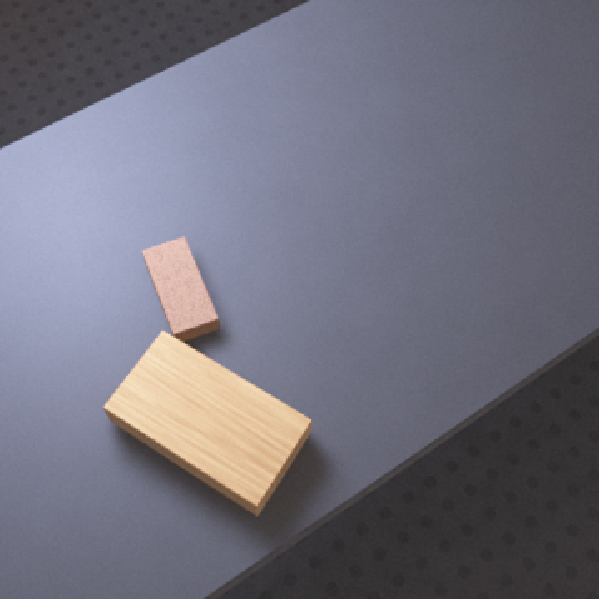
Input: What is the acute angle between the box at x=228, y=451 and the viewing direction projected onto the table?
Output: 63 degrees
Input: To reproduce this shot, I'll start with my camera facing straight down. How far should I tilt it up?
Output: 28 degrees
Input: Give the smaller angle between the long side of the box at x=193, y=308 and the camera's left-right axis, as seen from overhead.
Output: 67 degrees
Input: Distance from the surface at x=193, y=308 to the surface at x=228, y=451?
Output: 14.8 cm
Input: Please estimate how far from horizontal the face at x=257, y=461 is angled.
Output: 0 degrees
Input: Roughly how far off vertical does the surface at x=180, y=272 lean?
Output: 90 degrees
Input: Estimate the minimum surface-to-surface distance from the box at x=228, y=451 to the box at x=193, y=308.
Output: 0.6 cm
